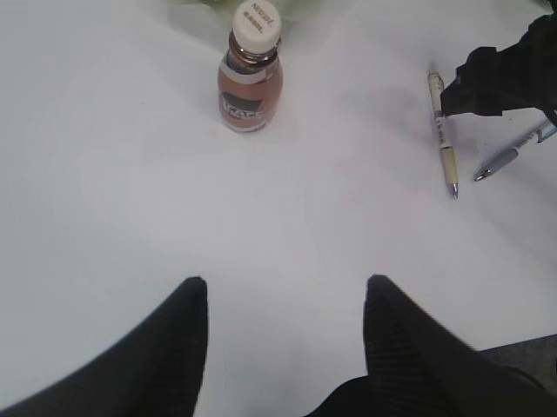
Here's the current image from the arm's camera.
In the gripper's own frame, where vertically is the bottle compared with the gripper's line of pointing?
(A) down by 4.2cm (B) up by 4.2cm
(B) up by 4.2cm

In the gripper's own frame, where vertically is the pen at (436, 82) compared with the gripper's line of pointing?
up by 1.9cm

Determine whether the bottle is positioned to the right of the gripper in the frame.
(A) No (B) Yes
(A) No

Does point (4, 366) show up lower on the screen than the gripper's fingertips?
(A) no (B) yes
(B) yes

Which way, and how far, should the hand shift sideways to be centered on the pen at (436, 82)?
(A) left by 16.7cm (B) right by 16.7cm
(B) right by 16.7cm

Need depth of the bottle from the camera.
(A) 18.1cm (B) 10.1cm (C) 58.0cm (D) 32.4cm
(D) 32.4cm

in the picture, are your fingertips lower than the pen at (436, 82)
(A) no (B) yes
(B) yes

